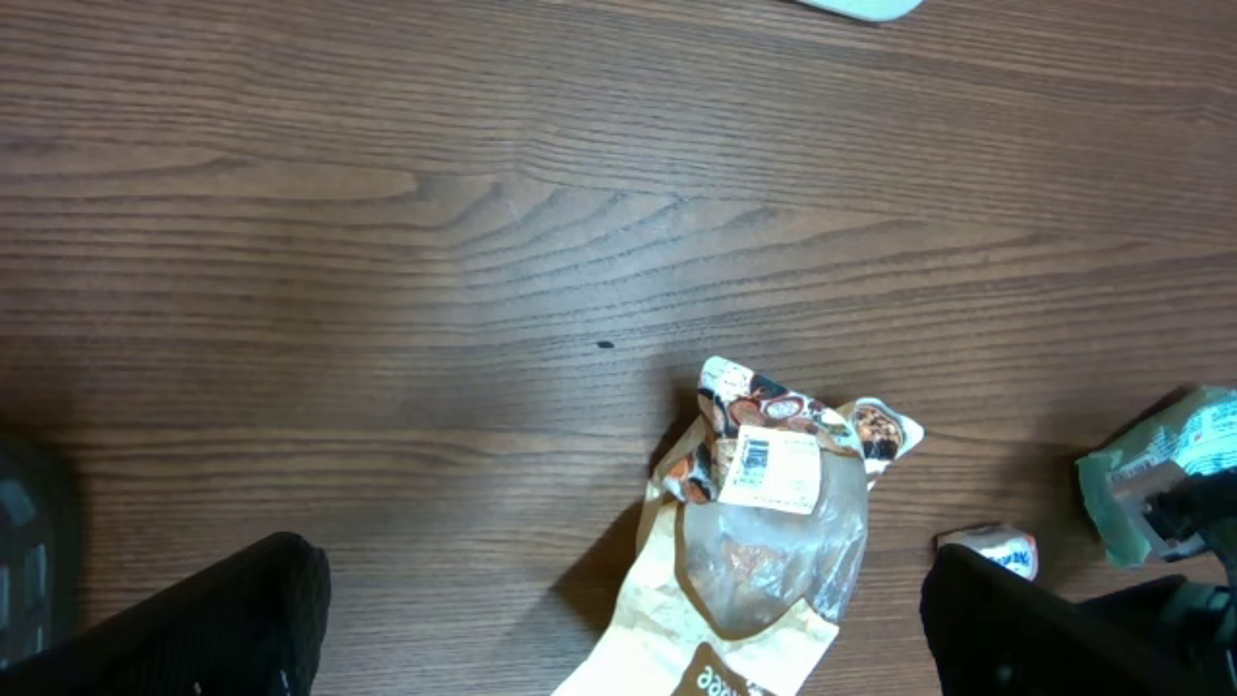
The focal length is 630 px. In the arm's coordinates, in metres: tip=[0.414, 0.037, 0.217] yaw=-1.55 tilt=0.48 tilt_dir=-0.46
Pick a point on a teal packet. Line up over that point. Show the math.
Teal packet: at (1179, 445)
Where the gripper would land: (514, 401)
Offset right in the image ≈ 0.399 m
Offset up in the image ≈ -0.030 m
Image right, in the arm's axes = (cos(yaw), sin(yaw)) = (cos(-1.55), sin(-1.55)) = (0.021, -1.000)
Image up, in the arm's axes = (-sin(yaw), cos(yaw)) = (1.000, 0.021)
Move = offset right × image right + offset up × image up = 0.399 × (0.021, -1.000) + (-0.030) × (1.000, 0.021) = (-0.022, -0.400) m
Target = tip + move = (0.414, 0.037) + (-0.022, -0.400) = (0.392, -0.363) m
Length of the move = √((-0.022)² + (-0.400)²) = 0.401 m
Lined up already (within 0.02 m)? 0.401 ≥ 0.02, so no
